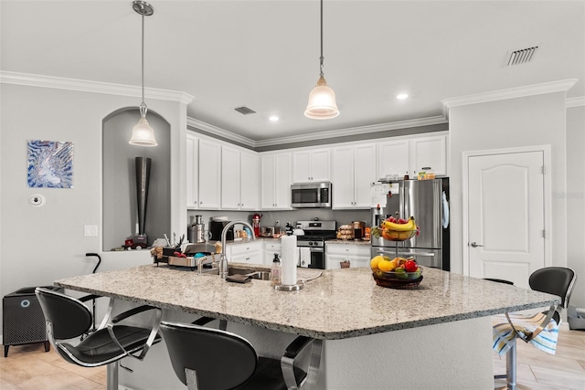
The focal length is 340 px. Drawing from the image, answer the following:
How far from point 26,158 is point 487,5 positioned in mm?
4089

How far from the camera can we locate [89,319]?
1632 mm

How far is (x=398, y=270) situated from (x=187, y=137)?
3451mm

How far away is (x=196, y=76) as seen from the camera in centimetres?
339

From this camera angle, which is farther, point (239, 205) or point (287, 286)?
point (239, 205)

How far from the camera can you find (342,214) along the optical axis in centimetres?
562

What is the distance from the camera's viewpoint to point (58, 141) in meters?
3.43

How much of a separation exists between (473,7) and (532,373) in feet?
9.08

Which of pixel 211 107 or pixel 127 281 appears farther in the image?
pixel 211 107

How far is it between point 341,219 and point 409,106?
2.11m

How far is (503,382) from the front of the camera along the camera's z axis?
8.35 feet

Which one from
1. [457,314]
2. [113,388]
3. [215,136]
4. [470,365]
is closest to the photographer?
[457,314]

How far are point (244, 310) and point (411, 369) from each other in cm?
79

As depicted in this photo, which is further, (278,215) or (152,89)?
(278,215)

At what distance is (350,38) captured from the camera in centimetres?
267

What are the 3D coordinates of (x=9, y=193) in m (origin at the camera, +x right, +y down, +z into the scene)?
(-2.66, -0.02, 3.24)

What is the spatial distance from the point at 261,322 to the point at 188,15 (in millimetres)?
2138

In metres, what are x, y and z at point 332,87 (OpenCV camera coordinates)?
(0.42, -1.15, 3.67)

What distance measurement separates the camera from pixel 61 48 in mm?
2836

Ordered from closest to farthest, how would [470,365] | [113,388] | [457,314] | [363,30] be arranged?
1. [457,314]
2. [470,365]
3. [113,388]
4. [363,30]

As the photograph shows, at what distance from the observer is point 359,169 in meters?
5.17

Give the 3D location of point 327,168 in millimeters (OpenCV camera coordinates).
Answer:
(554, -418, 5426)

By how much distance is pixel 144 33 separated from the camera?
2.62m
